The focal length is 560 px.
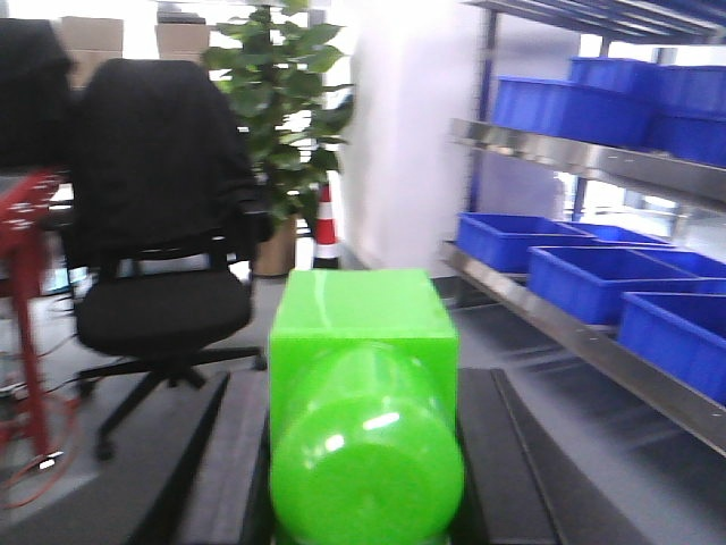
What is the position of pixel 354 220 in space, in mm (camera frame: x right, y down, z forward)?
(24, -132, 2781)

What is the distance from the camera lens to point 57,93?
159.3 cm

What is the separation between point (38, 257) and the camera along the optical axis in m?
1.570

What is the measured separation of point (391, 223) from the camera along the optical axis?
2399 mm

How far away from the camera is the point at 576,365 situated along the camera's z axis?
2.143 metres

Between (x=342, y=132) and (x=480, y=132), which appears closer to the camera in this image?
(x=480, y=132)

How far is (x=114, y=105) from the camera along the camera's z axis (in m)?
1.728

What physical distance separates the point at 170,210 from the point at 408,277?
1.792m

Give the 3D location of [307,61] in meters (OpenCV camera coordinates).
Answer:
(-0.194, -0.864, 2.611)

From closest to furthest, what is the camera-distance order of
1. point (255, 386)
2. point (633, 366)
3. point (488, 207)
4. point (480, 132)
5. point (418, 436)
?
point (418, 436) → point (255, 386) → point (633, 366) → point (480, 132) → point (488, 207)

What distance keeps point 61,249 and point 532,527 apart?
1842 millimetres

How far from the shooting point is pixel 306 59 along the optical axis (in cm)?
260.6

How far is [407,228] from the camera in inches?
95.47

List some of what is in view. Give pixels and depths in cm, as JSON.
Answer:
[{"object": "bright green block", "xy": [363, 421], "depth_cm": 7.6}]

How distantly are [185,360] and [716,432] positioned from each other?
1460mm

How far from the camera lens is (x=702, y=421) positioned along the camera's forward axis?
135.6 centimetres

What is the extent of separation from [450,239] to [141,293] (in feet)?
4.427

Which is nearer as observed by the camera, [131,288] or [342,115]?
[131,288]
